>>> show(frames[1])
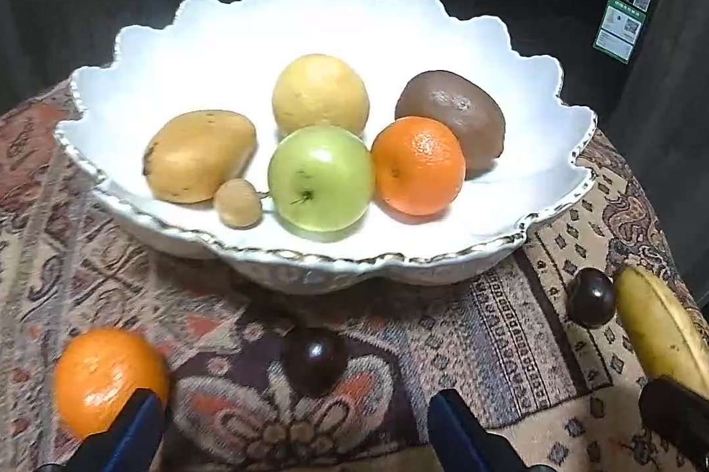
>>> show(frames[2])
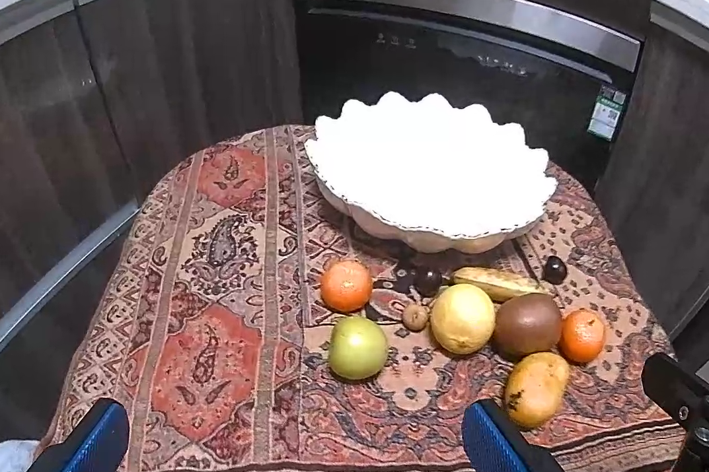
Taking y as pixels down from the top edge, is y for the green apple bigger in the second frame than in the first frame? Yes
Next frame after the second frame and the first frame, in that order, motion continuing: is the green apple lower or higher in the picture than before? Higher
